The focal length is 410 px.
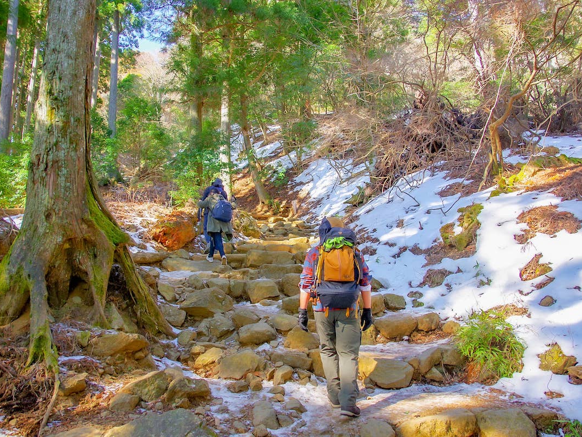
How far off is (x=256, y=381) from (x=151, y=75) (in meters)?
40.8

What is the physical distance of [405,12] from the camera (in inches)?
367

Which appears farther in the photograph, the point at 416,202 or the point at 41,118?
the point at 416,202

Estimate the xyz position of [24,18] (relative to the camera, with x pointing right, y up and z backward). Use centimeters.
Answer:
(-913, 684, -1385)

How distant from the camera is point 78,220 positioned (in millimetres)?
4555

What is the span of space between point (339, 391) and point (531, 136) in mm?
9315

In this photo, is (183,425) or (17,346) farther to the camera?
(17,346)

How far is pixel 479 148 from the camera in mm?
7577

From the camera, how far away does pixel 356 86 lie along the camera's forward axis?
1059 cm

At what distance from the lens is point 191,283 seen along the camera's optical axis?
7.10 meters

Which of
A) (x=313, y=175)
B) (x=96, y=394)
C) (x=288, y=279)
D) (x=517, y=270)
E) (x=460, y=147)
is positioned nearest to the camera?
(x=96, y=394)

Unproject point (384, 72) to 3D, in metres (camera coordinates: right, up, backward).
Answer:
(2.15, 3.37, -9.45)

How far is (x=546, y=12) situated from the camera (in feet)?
25.5

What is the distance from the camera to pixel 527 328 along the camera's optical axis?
489cm

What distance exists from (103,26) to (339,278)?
2265cm

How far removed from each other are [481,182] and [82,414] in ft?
29.4

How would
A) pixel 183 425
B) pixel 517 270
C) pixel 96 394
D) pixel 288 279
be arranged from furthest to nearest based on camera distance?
pixel 288 279, pixel 517 270, pixel 96 394, pixel 183 425

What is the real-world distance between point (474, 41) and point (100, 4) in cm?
1512

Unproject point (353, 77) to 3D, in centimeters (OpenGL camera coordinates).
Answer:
(152, 345, -1001)

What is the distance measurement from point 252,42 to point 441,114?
10534 mm

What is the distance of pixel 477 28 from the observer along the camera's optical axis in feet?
26.0

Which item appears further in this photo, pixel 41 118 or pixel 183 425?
pixel 41 118

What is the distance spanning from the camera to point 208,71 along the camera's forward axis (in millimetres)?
15741
